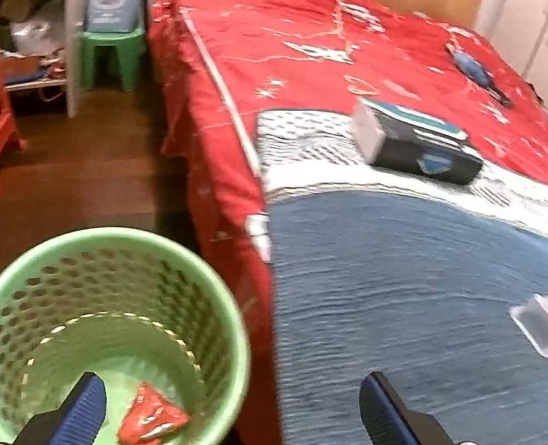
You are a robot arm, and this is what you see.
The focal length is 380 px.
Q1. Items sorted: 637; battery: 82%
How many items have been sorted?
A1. 637 items

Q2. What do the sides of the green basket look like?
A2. The sides of the green basket are covered in rows of small holes.

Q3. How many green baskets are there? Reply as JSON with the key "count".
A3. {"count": 1}

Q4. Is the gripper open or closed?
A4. The gripper is open, with its two fingers well apart.

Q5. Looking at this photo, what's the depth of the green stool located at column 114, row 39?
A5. Approx. 1362 millimeters

